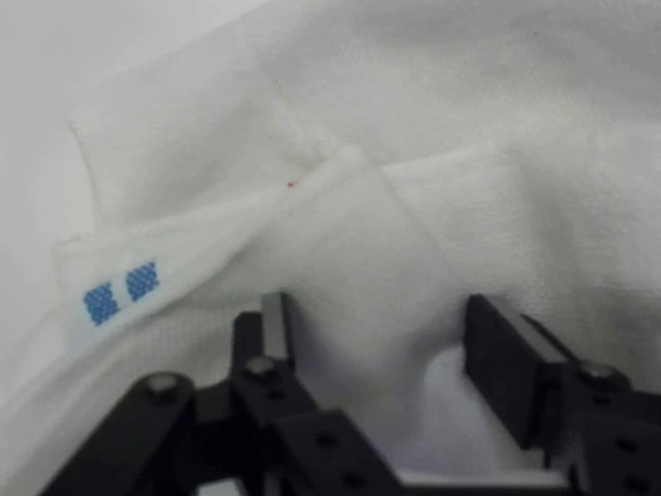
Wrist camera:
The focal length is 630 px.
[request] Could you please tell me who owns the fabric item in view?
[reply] I'm sorry, but I can't tell who owns it from the photo.
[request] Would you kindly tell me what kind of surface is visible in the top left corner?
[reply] A plain, pale surface
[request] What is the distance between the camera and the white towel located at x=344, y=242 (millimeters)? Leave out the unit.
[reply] 168
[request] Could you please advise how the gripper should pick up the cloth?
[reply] Pinch a raised fold gently between the jaws and lift slowly so the fabric doesn't slip or snag.
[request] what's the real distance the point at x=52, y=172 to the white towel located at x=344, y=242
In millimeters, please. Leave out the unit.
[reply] 118
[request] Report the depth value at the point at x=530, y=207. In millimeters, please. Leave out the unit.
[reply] 166
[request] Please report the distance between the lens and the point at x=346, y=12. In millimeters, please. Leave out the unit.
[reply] 172
